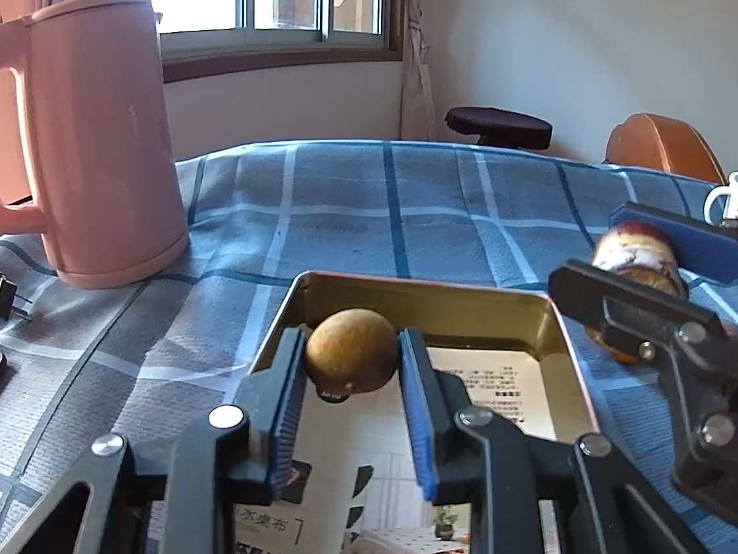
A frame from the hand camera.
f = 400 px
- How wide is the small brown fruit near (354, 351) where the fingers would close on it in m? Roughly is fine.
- Looks like 0.03 meters.
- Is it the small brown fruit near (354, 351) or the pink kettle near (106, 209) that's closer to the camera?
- The small brown fruit is closer to the camera.
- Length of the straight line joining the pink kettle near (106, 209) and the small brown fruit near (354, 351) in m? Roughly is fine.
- About 0.26 meters apart.
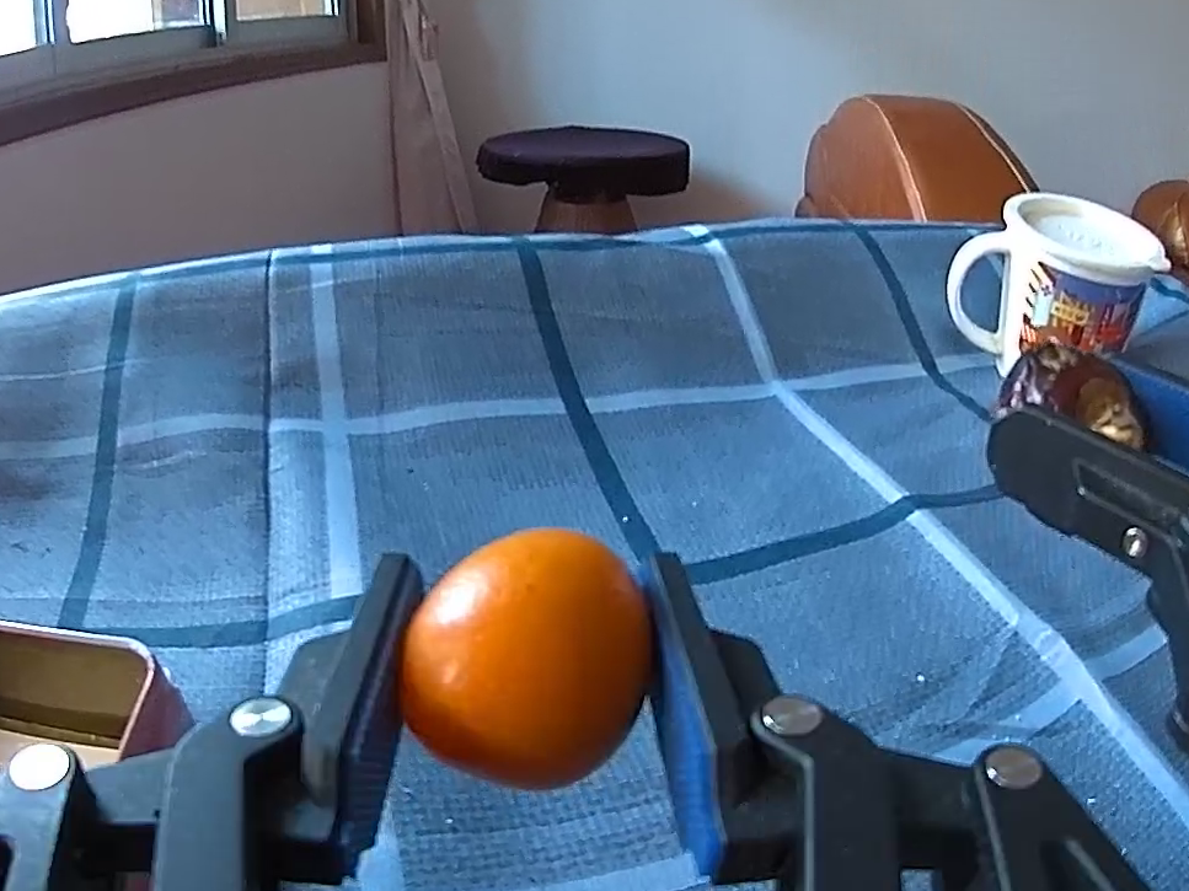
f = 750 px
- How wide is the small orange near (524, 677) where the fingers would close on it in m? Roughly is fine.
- Looks like 0.03 meters.
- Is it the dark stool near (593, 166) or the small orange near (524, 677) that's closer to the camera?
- The small orange is closer to the camera.
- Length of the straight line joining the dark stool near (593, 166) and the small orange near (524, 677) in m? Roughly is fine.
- About 1.94 meters apart.
